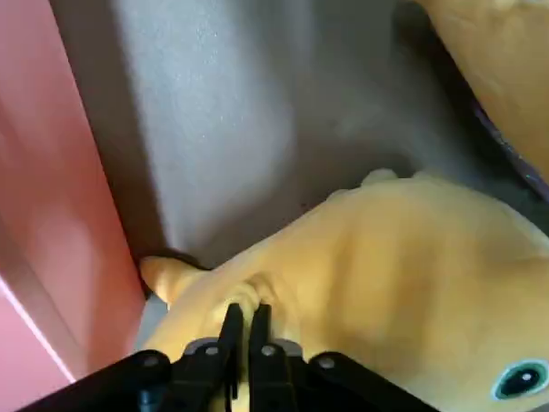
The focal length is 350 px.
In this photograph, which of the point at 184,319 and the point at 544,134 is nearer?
the point at 544,134

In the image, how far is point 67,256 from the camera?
0.178m

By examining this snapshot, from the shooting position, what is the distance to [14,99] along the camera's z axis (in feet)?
0.450

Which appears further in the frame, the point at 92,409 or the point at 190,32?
the point at 190,32

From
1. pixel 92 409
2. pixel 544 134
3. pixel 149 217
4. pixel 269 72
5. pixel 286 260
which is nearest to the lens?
pixel 92 409

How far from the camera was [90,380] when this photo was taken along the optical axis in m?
0.094

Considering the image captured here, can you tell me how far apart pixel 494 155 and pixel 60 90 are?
0.767 ft

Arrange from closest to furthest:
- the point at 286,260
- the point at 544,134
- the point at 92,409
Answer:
the point at 92,409 → the point at 544,134 → the point at 286,260

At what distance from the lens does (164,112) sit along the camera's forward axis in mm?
196

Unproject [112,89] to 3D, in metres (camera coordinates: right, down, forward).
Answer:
(-0.087, -0.063, 0.188)

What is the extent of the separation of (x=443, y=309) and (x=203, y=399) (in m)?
0.098

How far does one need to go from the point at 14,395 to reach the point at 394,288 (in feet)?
0.960

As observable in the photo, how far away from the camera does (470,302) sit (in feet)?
0.440

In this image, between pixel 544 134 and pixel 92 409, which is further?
pixel 544 134

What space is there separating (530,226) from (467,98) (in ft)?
0.237

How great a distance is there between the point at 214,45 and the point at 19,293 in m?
0.141

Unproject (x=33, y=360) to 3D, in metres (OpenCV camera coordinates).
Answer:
(-0.193, 0.123, 0.275)

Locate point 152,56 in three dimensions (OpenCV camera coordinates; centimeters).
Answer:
(-6.2, -7.5, 17.7)

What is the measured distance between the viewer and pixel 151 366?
0.101 metres

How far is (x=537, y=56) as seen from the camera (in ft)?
0.314

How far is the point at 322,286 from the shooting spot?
14.9cm

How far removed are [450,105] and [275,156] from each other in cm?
9.7

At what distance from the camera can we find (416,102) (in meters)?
0.184
